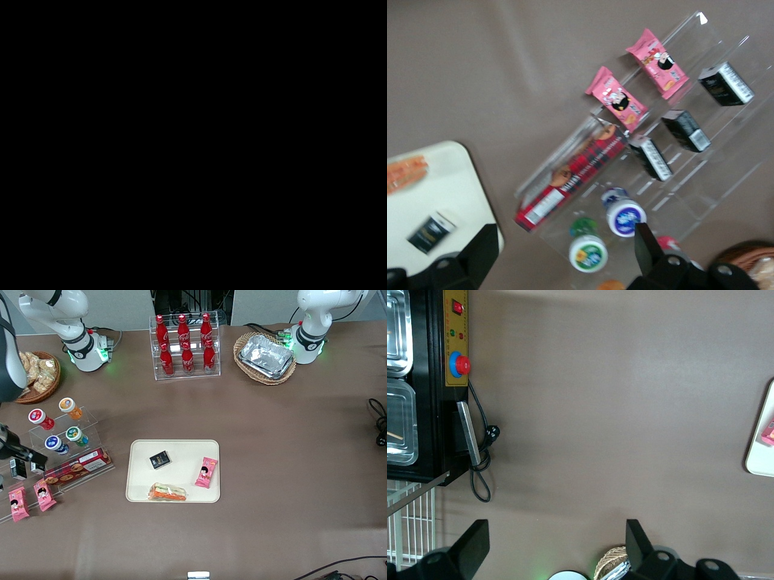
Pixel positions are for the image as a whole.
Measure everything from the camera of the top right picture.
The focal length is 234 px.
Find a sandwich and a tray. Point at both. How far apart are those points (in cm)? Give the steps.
Sandwich: at (405, 172), depth ≈ 44.9 cm
Tray: at (441, 187), depth ≈ 48.5 cm
Offset in the image plane ≈ 6.0 cm
Depth offset = 48.5 − 44.9 = 3.6 cm
Total distance = √(offset in the image plane² + depth offset²) = √(6.0² + 3.6²) = 7.0 cm
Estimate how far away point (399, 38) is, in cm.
43.7
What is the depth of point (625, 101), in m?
0.426
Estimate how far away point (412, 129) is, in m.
0.464
